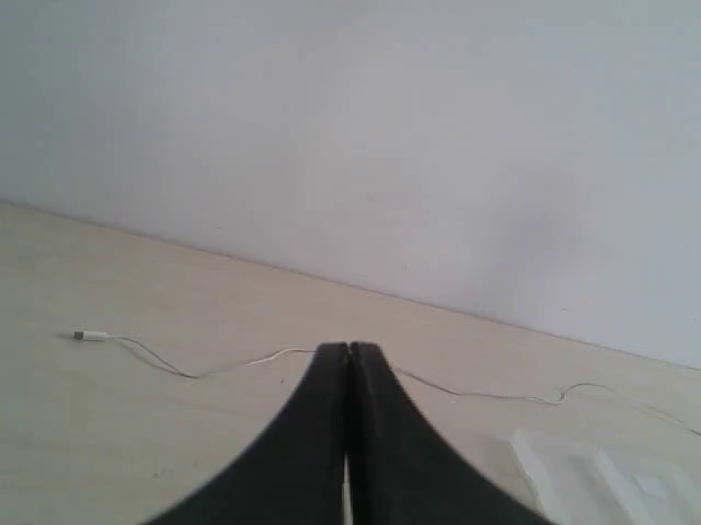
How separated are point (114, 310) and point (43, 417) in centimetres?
15.1

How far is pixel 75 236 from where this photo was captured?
0.63 meters

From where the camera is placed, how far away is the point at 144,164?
0.64 meters

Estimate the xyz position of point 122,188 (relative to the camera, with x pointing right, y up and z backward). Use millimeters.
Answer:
(-271, 59, -649)

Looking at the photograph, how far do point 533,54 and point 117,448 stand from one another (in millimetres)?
563

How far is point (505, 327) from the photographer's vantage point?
0.77m

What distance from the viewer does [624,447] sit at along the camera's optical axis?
0.58 meters

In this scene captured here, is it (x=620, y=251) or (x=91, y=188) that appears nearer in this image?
(x=91, y=188)

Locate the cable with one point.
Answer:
(199,376)

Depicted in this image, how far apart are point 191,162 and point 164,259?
0.12m

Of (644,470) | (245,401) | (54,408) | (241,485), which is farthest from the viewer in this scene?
(644,470)

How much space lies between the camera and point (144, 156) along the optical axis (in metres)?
0.63

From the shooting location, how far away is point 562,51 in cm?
61.4

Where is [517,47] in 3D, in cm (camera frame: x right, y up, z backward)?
(18.9, 21.4, -60.8)

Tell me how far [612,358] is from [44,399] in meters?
0.73

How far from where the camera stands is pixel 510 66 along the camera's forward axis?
0.62 meters

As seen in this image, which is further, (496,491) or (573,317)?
(573,317)

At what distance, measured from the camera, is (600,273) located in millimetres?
761
